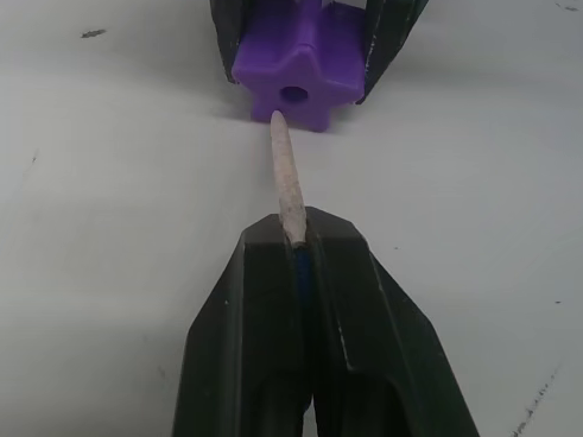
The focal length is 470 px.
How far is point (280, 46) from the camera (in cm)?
11.4
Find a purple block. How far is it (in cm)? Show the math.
Location: (299, 62)
Opposite edges: (239, 50), (362, 50)
Apparent span = 362 - 239 = 123 px
Real span ~ 3.1 cm
Distance = focal length * real span / apparent span = 470 * 3.1 / 123 = 11.8 cm
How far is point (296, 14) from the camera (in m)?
0.12
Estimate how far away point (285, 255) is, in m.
0.07
